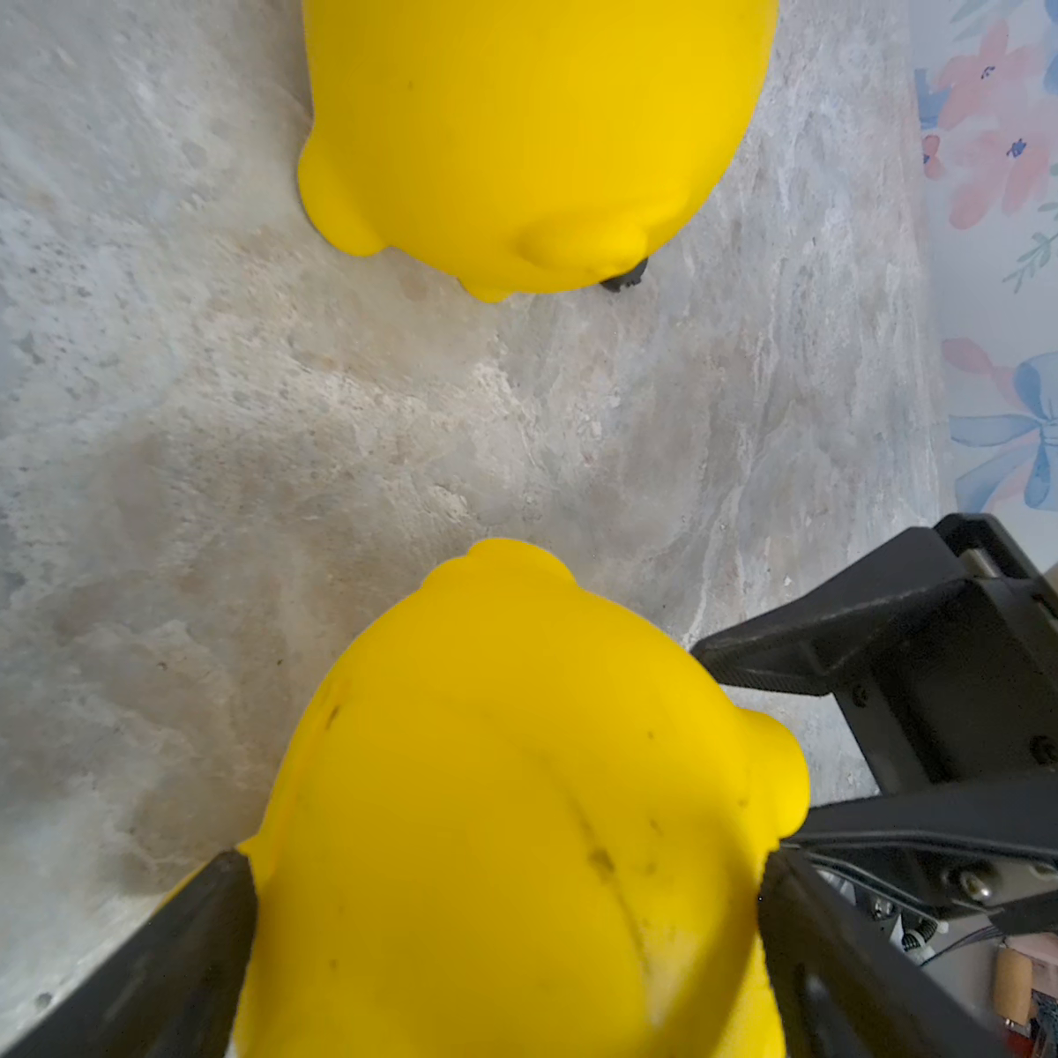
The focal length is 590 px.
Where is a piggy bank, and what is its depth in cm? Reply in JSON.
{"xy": [525, 134], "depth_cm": 10.5}
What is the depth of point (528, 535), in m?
0.199
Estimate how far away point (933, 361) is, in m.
0.514
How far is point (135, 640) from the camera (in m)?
0.125
